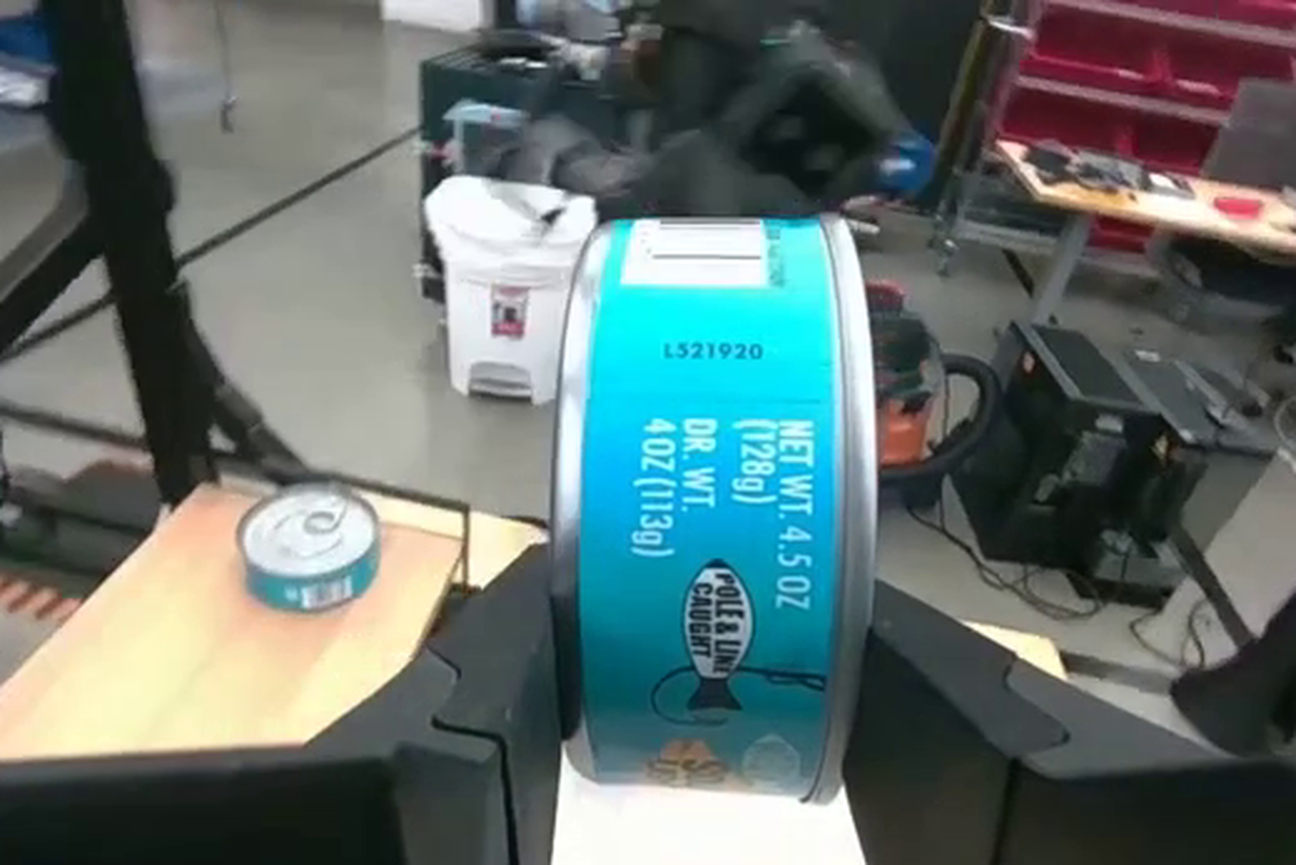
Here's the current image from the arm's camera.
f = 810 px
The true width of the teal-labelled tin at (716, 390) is 34 mm.
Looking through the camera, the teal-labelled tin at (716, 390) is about 86 mm away.
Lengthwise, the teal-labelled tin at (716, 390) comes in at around 68 mm.
